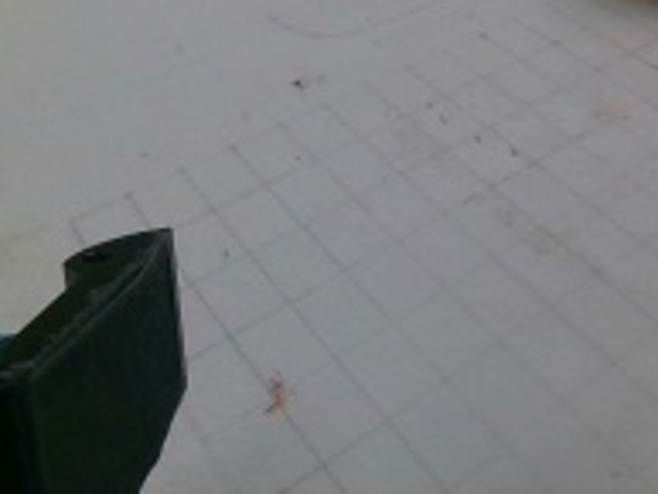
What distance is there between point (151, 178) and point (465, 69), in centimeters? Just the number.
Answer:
12.7
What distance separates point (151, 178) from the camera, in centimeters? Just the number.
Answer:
25.7
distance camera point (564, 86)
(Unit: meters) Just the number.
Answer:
0.278
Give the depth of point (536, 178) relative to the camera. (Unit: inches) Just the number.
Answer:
9.6
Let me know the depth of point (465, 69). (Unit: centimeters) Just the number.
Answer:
28.8
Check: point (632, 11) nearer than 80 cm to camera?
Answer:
Yes.
